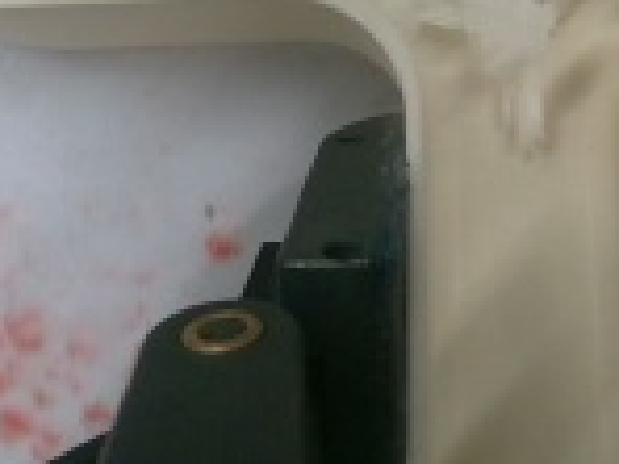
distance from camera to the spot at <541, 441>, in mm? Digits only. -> 94
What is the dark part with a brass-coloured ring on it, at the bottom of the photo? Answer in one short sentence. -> It looks like part of the gripper that the camera is mounted on.
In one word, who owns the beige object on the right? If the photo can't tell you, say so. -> Unknown
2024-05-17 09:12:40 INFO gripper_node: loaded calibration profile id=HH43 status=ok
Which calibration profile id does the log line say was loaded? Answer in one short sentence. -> The log line says profile HH43 was loaded.
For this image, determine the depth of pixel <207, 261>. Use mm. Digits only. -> 120
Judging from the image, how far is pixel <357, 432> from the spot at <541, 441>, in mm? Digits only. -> 26
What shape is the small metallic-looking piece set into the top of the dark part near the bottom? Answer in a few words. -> A round ring
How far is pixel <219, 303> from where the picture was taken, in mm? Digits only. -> 79
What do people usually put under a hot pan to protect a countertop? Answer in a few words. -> A trivet or heat mat
